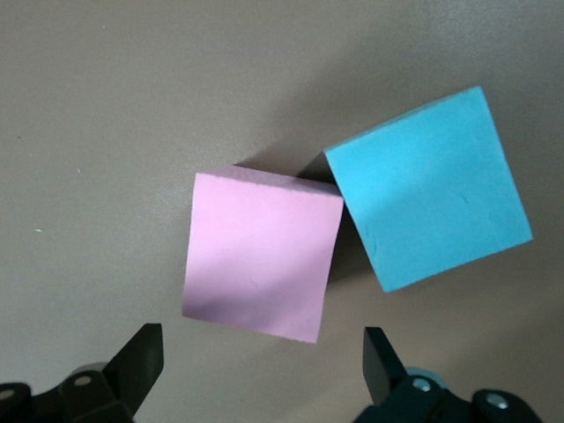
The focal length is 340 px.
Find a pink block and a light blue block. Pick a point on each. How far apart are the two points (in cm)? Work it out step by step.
Pink block: at (261, 264), depth ≈ 13.8 cm
Light blue block: at (428, 189), depth ≈ 12.7 cm
Gap across the image ≈ 7.0 cm
Depth gap = 13.8 - 12.7 = 1.1 cm
Total distance = sqrt(gap across the image^2 + depth gap^2) = sqrt(7.0^2 + 1.1^2) = 7.1 cm
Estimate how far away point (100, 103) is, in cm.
18.9
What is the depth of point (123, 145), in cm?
19.3
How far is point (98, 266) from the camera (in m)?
0.210
